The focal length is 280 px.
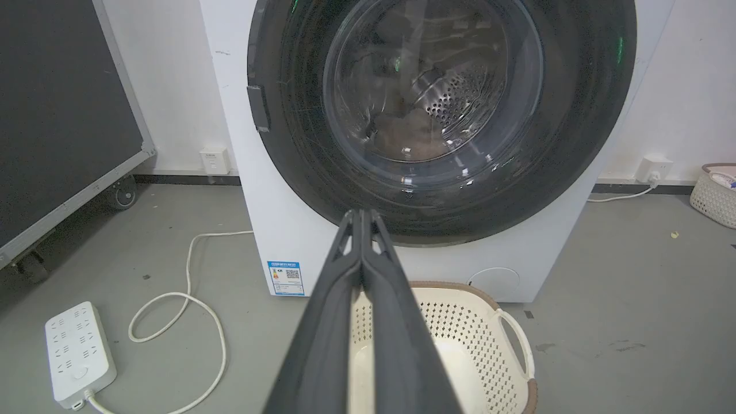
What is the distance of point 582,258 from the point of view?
0.805 metres

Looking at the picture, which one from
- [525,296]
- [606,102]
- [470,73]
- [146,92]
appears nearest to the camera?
[606,102]

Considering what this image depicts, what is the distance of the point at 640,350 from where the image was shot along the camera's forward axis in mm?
575

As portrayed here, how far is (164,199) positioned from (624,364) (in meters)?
1.458

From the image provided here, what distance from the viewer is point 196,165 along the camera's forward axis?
3.706 ft

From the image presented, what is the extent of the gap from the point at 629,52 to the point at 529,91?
0.118m

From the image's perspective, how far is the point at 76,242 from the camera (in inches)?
34.25

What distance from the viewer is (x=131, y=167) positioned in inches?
38.54

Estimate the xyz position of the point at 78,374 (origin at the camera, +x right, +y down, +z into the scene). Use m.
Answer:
(-0.554, 0.334, 0.503)

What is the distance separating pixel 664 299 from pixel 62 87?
1687mm

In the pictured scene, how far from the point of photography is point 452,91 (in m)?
0.435

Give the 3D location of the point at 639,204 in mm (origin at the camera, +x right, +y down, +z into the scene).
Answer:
(1036, 15, 1026)

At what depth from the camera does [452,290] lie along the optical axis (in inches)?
21.16

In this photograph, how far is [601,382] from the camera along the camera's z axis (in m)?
0.526

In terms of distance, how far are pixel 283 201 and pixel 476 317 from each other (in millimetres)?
423

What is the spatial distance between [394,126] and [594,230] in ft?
2.821

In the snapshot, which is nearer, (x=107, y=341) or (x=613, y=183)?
(x=107, y=341)

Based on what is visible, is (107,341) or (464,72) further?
(107,341)

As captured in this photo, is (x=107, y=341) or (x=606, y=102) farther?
(x=107, y=341)

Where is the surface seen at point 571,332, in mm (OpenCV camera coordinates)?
(460, 297, 616)

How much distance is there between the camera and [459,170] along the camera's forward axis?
1.593ft

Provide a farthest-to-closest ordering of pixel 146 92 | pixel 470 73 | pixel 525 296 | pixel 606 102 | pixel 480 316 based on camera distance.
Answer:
pixel 146 92 → pixel 525 296 → pixel 480 316 → pixel 470 73 → pixel 606 102

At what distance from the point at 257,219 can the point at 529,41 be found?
52.4 centimetres
